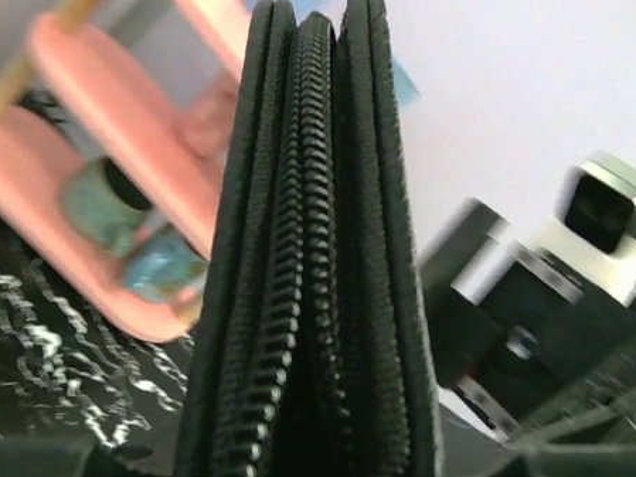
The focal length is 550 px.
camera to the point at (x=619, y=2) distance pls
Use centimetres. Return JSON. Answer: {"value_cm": 68.1}
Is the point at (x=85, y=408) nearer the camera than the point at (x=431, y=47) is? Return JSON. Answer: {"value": true}
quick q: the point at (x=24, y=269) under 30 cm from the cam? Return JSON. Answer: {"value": false}
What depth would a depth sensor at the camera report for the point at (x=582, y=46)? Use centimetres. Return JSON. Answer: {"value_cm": 70.4}
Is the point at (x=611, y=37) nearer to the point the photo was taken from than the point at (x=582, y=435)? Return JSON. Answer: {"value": false}
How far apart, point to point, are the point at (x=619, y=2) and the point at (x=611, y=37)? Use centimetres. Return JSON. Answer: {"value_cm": 4.0}
